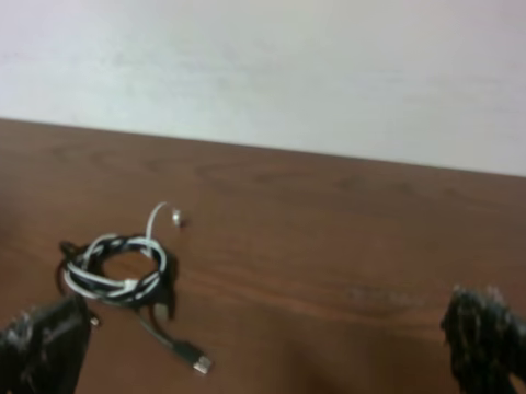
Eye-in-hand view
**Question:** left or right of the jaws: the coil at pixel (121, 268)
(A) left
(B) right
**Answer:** A

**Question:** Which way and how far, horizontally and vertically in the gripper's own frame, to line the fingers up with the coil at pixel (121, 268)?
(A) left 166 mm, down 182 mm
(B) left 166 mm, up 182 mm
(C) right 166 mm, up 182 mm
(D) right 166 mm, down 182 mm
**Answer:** A

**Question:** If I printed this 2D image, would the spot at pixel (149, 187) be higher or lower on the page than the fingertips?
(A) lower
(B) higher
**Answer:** B

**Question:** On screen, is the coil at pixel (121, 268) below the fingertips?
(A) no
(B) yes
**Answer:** A

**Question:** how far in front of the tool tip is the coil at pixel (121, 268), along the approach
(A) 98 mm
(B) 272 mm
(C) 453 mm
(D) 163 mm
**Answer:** B

